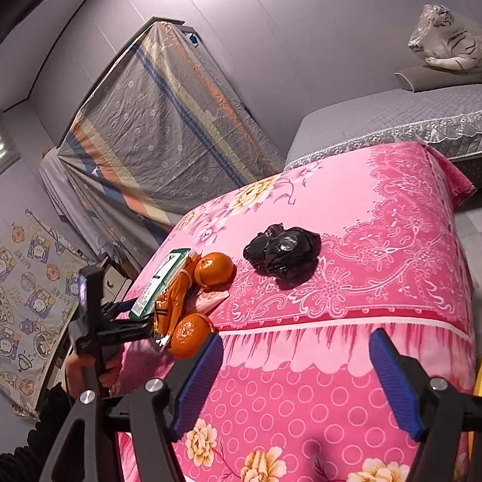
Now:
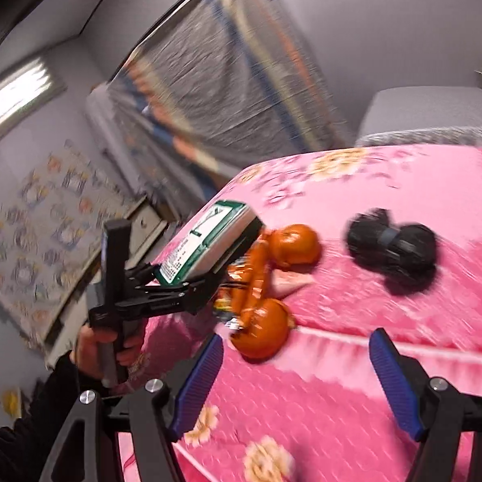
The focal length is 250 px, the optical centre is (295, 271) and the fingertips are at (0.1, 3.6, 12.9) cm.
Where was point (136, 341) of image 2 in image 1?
[115, 363]
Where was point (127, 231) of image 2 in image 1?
[100, 278]
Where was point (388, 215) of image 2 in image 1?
[281, 228]
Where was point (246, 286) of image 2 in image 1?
[167, 312]
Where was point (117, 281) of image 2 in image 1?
[95, 317]
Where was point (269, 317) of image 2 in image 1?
[193, 328]
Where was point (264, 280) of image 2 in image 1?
[184, 303]
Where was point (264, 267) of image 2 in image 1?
[184, 293]
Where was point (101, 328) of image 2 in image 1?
[85, 355]
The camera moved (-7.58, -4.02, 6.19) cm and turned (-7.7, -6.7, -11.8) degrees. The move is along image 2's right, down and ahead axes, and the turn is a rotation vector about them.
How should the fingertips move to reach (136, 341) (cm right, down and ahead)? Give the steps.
Same point in image 1: (115, 363)
Lens distortion: too large to triangulate
Depth ≈ 25.8 cm
Right of the camera ≈ -20.0 cm
Down from the camera ≈ 8.8 cm
From the fingertips = (right, down, depth) - fingertips = (-20.0, 8.8, 25.8) - (0.1, 3.6, 12.9) = (-20.1, 5.2, 12.9) cm
Would closing now pinch that exact spot? no
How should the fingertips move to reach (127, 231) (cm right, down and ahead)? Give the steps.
Same point in image 1: (100, 278)
Lens distortion: too large to triangulate
Depth ≈ 21.5 cm
Right of the camera ≈ -17.6 cm
Down from the camera ≈ -4.2 cm
From the fingertips = (right, down, depth) - fingertips = (-17.6, -4.2, 21.5) - (0.1, 3.6, 12.9) = (-17.7, -7.8, 8.6) cm
Would closing now pinch that exact spot? no
